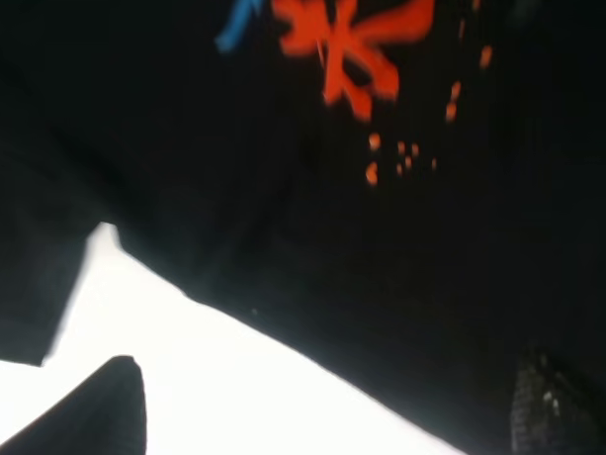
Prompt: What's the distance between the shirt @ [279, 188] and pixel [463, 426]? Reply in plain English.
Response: Taking depth into account, the shirt @ [279, 188] and pixel [463, 426] are 137 mm apart.

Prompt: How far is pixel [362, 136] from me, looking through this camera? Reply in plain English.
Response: From the lens, pixel [362, 136] is about 268 mm away.

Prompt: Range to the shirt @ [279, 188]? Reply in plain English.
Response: The shirt @ [279, 188] is at a depth of 266 mm.

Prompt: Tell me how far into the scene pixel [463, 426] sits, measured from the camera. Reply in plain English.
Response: Pixel [463, 426] has a depth from the camera of 277 mm.

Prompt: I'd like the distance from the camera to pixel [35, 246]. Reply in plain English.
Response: The distance from the camera to pixel [35, 246] is 268 mm.

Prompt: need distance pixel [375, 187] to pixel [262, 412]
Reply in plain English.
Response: Between pixel [375, 187] and pixel [262, 412], the distance is 114 mm.

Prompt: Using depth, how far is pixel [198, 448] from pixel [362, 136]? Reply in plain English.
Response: Measured in 3D, the distance from pixel [198, 448] to pixel [362, 136] is 159 mm.

